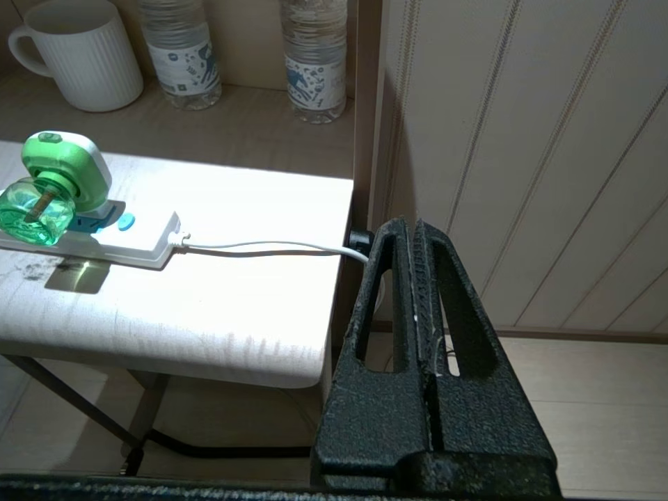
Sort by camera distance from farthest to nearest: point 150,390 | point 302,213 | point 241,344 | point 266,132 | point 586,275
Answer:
1. point 150,390
2. point 586,275
3. point 266,132
4. point 302,213
5. point 241,344

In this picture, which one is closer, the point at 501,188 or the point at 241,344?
the point at 241,344

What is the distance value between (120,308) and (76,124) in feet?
0.866

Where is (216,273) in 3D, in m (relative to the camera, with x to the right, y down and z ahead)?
(-0.100, 0.020, 0.396)

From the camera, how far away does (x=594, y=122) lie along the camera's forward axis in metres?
0.595

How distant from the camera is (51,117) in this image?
1.738 ft

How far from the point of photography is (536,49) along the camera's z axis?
0.528 m

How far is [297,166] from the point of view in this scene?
48.2 cm

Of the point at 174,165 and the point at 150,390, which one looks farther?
the point at 150,390

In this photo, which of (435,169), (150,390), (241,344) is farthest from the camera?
(150,390)

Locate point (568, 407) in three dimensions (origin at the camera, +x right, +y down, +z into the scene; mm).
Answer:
(542, 363, 998)

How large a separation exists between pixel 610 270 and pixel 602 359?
341mm

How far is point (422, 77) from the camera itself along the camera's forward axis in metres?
0.578

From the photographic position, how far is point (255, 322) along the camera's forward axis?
0.361 meters

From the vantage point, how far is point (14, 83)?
23.07 inches

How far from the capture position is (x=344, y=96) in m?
0.517

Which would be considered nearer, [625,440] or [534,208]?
[534,208]

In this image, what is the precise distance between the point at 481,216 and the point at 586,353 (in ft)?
1.903

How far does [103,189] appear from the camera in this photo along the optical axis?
374mm

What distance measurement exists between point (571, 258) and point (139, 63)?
2.548 feet

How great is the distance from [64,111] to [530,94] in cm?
56.7

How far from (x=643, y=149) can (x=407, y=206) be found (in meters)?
0.363

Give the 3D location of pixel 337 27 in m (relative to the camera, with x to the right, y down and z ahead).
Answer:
(0.005, -0.220, 0.446)
